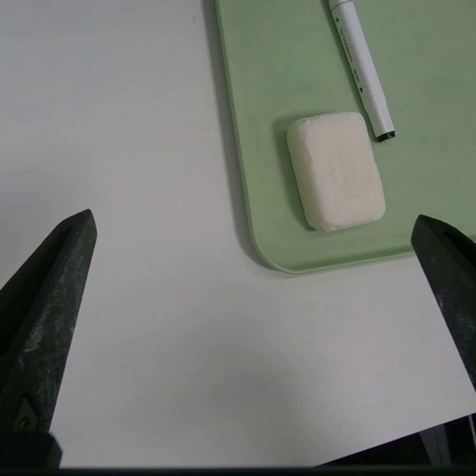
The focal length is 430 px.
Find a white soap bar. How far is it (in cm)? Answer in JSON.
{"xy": [336, 172], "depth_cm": 31.0}
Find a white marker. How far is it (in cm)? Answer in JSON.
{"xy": [377, 111], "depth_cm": 34.4}
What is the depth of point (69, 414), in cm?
26.8
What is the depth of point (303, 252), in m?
0.33
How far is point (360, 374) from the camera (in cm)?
33.1
